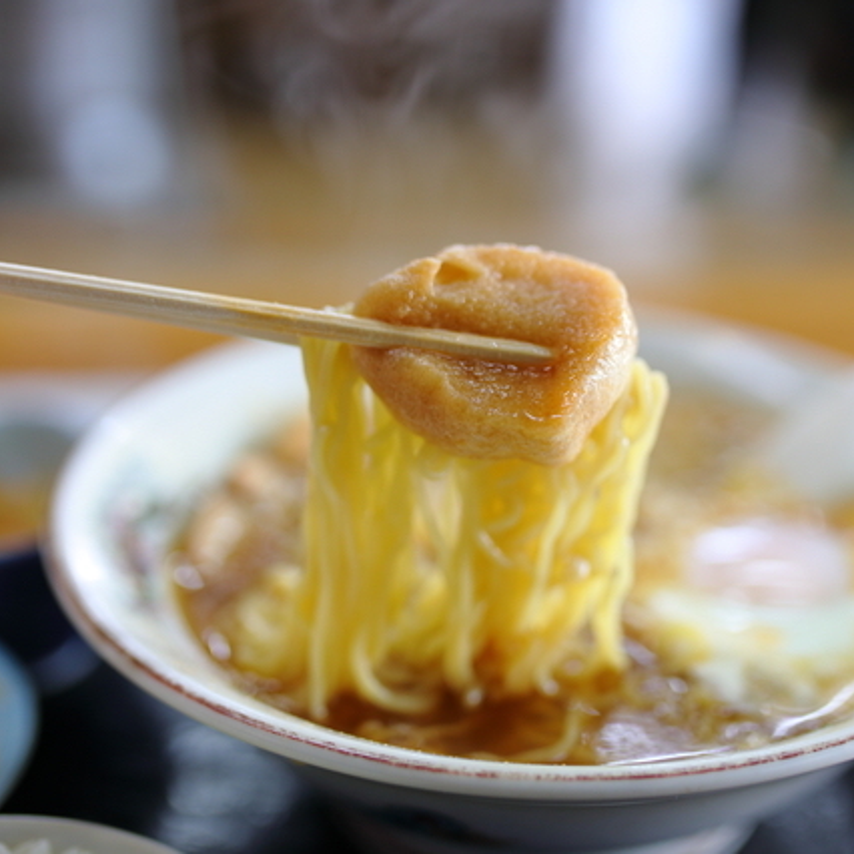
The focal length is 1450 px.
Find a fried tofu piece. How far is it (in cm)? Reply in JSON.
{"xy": [506, 313], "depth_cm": 28.4}
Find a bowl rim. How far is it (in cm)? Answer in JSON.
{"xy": [550, 778], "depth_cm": 25.8}
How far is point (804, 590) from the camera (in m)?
0.37
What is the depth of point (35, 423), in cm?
42.5
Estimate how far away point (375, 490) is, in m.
0.31
